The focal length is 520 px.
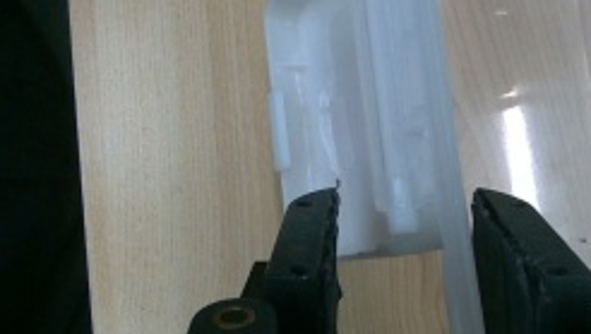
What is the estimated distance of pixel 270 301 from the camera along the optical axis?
0.242 ft

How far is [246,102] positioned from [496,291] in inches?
5.02

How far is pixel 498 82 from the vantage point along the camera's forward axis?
173 millimetres

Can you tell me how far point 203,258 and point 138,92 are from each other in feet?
0.212

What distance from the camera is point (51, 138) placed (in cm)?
25.6

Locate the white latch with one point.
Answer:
(359, 116)

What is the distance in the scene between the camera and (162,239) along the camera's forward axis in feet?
0.619

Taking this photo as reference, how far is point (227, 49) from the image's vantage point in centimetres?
19.4

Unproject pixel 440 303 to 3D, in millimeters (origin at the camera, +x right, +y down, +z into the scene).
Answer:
(48, 45, 166)

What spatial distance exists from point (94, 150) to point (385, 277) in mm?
113

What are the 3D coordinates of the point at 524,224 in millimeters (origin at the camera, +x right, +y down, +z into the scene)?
(38, 9, 82)

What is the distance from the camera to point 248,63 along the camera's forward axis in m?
0.192

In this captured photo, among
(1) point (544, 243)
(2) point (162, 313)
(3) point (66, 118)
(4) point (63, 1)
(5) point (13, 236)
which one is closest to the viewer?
(1) point (544, 243)

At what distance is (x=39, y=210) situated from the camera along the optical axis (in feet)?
0.808

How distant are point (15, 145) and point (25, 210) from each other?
0.093 ft

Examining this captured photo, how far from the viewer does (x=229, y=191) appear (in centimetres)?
18.6

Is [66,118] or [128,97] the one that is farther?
[66,118]

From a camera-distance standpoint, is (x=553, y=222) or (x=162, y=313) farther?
(x=162, y=313)
